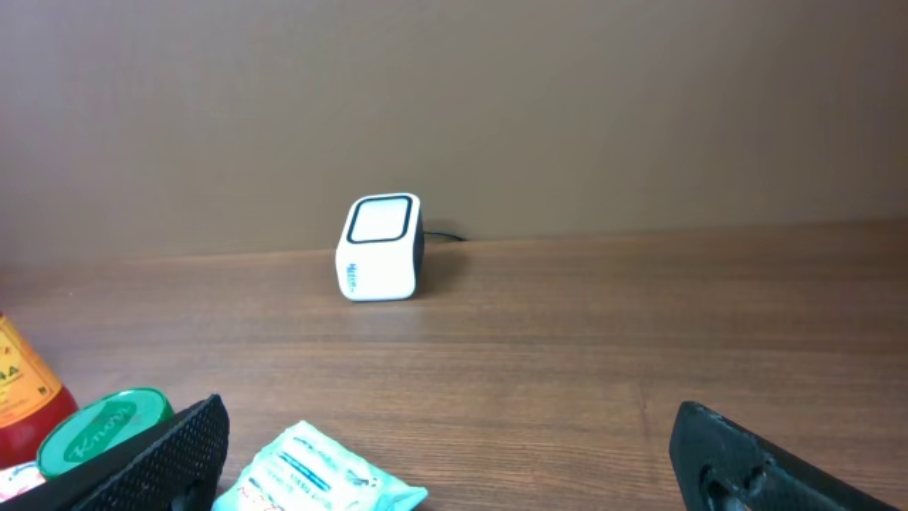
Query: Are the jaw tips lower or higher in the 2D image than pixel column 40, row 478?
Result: Higher
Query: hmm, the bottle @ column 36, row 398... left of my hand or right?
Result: Left
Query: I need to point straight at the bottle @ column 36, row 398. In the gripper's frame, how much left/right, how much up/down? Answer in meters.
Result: Left: 0.312m, down: 0.169m
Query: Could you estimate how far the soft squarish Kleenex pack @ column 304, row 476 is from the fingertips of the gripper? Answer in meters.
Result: ~0.226m
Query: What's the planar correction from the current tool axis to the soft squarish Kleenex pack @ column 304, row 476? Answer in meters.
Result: Left: 0.089m, down: 0.166m
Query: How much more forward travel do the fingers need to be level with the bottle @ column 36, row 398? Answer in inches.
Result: ~7.6in
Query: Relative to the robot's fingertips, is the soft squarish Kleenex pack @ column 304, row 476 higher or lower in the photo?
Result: Lower
